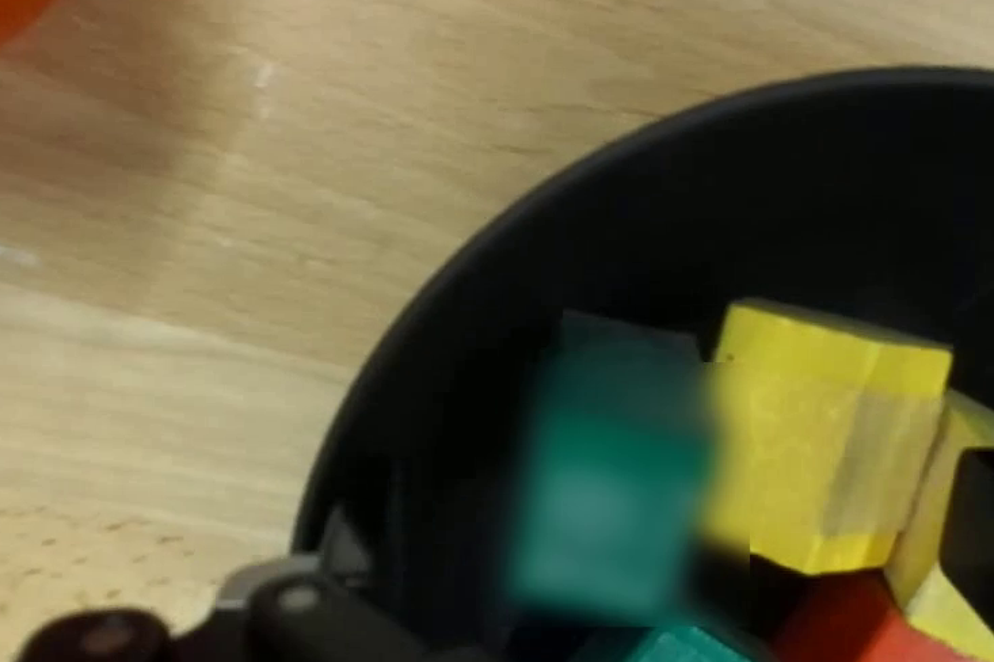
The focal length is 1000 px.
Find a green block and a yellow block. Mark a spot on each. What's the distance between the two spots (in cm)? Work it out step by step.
Green block: pixel (619, 444), depth ≈ 15.2 cm
Yellow block: pixel (829, 383), depth ≈ 15.6 cm
Gap across the image ≈ 3.5 cm
Depth gap = 15.6 − 15.2 = 0.4 cm
Total distance = √(gap across the image² + depth gap²) = √(3.5² + 0.4²) = 3.5 cm
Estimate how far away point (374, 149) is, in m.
0.188
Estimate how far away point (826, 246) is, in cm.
17.8
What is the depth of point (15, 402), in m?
0.203
